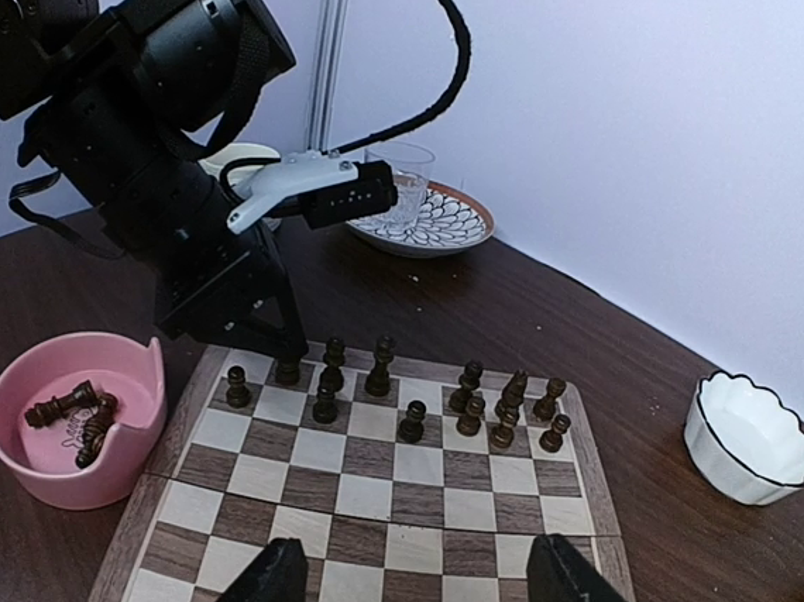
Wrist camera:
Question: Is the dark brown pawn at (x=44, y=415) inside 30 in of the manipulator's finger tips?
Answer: yes

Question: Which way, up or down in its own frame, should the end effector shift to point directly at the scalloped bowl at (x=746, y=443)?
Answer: down

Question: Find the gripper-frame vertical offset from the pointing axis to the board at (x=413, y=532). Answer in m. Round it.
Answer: down: 0.12 m

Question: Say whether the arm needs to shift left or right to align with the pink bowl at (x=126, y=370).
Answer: left

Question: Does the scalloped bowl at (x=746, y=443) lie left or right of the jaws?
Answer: right

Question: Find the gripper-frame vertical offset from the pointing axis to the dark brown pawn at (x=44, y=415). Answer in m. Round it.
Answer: down: 0.08 m

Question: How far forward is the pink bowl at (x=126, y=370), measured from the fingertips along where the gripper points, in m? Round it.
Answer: 0.20 m

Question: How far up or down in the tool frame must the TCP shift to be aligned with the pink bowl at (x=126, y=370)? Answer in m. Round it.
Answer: down: 0.08 m

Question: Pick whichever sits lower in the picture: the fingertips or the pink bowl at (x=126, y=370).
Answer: the fingertips

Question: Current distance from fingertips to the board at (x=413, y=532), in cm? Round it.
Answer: 16 cm

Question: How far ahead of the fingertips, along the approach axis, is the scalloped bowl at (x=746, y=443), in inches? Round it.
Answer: 9 in

